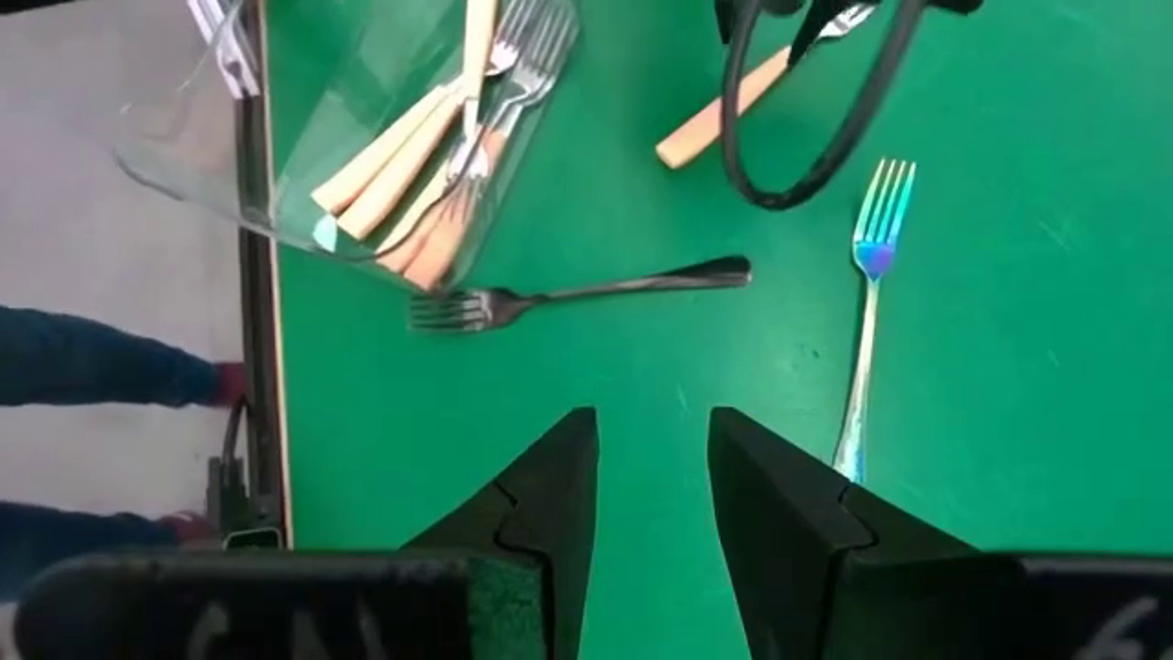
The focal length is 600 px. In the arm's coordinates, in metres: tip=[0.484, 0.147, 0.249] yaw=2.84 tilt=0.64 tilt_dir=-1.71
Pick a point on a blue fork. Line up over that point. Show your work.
Blue fork: at (886, 200)
Going straight down, the gripper lands at: (658, 477)
Offset right in the image: about 0.144 m
Offset up in the image: about 0.166 m
Image right, in the arm's axes = (cos(yaw), sin(yaw)) = (cos(2.84), sin(2.84)) = (-0.955, 0.297)
Image up, in the arm's axes = (-sin(yaw), cos(yaw)) = (-0.297, -0.955)
Move = offset right * image right + offset up * image up = 0.144 * (-0.955, 0.297) + 0.166 * (-0.297, -0.955) = (-0.187, -0.116) m
Goal = tip + move = (0.484, 0.147) + (-0.187, -0.116) = (0.297, 0.031) m
Distance to move = sqrt((-0.187)^2 + (-0.116)^2) = 0.220 m
Lined up before moving (within 0.02 m)? 0.220 >= 0.02, so no
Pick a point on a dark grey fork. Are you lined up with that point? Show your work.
Dark grey fork: at (473, 310)
Going straight down, the gripper lands at: (658, 477)
Offset right in the image: about -0.112 m
Offset up in the image: about 0.101 m
Image right, in the arm's axes = (cos(yaw), sin(yaw)) = (cos(2.84), sin(2.84)) = (-0.955, 0.297)
Image up, in the arm's axes = (-sin(yaw), cos(yaw)) = (-0.297, -0.955)
Move = offset right * image right + offset up * image up = -0.112 * (-0.955, 0.297) + 0.101 * (-0.297, -0.955) = (0.077, -0.130) m
Goal = tip + move = (0.484, 0.147) + (0.077, -0.130) = (0.561, 0.017) m
Distance to move = sqrt(0.077^2 + (-0.130)^2) = 0.151 m
Lined up (within 0.02 m)? 0.151 >= 0.02, so no
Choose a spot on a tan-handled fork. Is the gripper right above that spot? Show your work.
Tan-handled fork: at (437, 107)
Going straight down, the gripper lands at: (658, 477)
Offset right in the image: about -0.139 m
Offset up in the image: about 0.236 m
Image right, in the arm's axes = (cos(yaw), sin(yaw)) = (cos(2.84), sin(2.84)) = (-0.955, 0.297)
Image up, in the arm's axes = (-sin(yaw), cos(yaw)) = (-0.297, -0.955)
Move = offset right * image right + offset up * image up = -0.139 * (-0.955, 0.297) + 0.236 * (-0.297, -0.955) = (0.063, -0.267) m
Goal = tip + move = (0.484, 0.147) + (0.063, -0.267) = (0.547, -0.120) m
Distance to move = sqrt(0.063^2 + (-0.267)^2) = 0.274 m
Lined up (within 0.02 m)? 0.274 >= 0.02, so no
